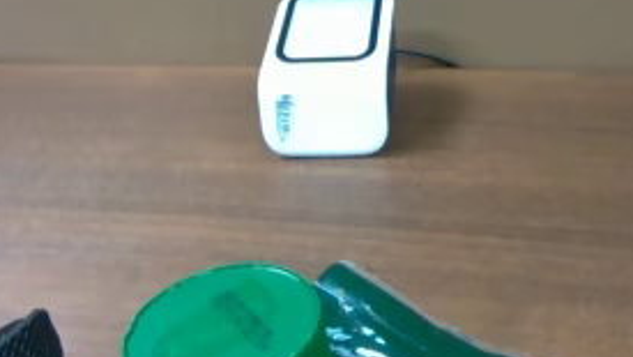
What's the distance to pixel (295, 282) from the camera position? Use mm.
Roughly 270 millimeters

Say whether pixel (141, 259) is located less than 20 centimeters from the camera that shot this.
No

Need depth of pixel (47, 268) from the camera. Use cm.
Roughly 46.6 centimeters

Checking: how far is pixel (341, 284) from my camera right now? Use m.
Roughly 0.382 meters

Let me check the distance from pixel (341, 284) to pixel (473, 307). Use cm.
Roughly 6.7 centimeters

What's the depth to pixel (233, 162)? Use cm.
Roughly 54.4 centimeters

